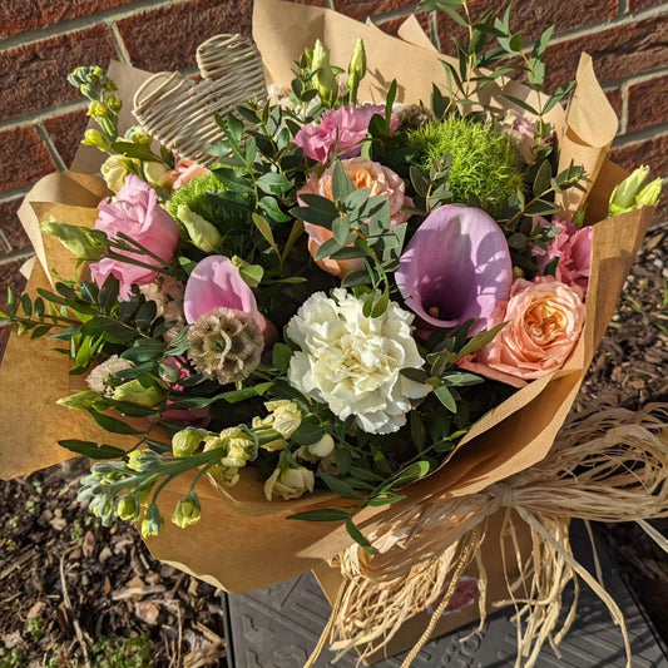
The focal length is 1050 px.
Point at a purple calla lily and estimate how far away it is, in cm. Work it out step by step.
Location: (455, 268)
Edges: (438, 326), (474, 208)
Span in pixels = √((474 − 438)² + (326 − 208)²) = 123 px
True span ≈ 6.2 cm
Depth = focal length × true span / span in pixels = 1050 × 6.2 / 123 = 52.9 cm
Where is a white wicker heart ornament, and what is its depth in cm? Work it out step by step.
Location: (202, 98)
Edges: (154, 137), (256, 48)
Span in pixels = √((256 − 154)² + (137 − 48)²) = 135 px
True span ≈ 7.7 cm
Depth = focal length × true span / span in pixels = 1050 × 7.7 / 135 = 59.9 cm
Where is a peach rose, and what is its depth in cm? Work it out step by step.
Location: (532, 332)
Edges: (488, 377), (577, 286)
Span in pixels = √((577 − 488)² + (377 − 286)²) = 127 px
True span ≈ 6.2 cm
Depth = focal length × true span / span in pixels = 1050 × 6.2 / 127 = 51.3 cm
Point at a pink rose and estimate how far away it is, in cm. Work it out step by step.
Location: (137, 227)
Edges: (125, 297), (142, 181)
Span in pixels = √((142 − 125)² + (297 − 181)²) = 117 px
True span ≈ 6.1 cm
Depth = focal length × true span / span in pixels = 1050 × 6.1 / 117 = 54.7 cm
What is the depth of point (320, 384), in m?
0.50
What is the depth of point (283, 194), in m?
0.56
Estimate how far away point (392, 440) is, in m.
0.56
